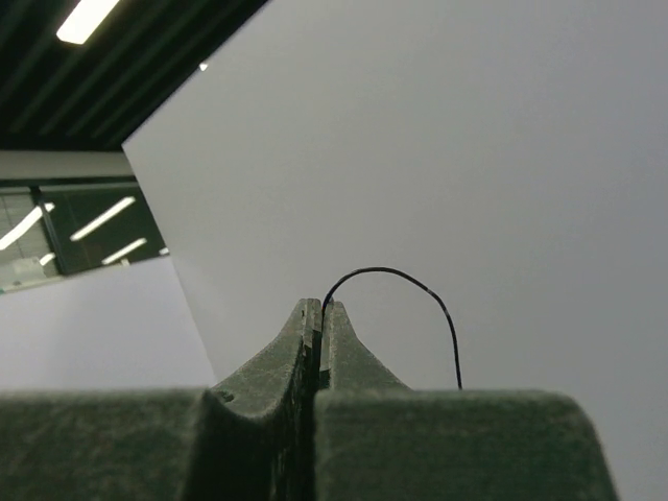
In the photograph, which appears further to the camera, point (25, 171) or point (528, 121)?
point (25, 171)

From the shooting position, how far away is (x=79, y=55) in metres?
2.533

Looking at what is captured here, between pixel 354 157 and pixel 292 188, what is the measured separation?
136 millimetres

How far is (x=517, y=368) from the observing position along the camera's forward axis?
61.2 centimetres

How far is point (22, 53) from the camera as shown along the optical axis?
7.811ft

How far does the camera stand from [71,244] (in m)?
3.120

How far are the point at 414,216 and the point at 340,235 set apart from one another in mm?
137

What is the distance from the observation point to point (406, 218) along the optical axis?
677mm

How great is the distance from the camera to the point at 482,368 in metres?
0.639

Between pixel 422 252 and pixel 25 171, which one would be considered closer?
pixel 422 252

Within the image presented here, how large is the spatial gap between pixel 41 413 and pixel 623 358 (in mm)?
640

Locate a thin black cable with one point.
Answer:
[418, 283]

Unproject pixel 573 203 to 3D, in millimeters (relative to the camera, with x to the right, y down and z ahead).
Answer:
(293, -58, 546)

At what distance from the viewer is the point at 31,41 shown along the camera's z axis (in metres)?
2.337

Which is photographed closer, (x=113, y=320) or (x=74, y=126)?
(x=113, y=320)

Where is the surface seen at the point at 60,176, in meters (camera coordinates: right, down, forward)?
(-1.919, -0.516, 3.180)

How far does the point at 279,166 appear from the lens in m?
0.805

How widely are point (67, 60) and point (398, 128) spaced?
8.517ft
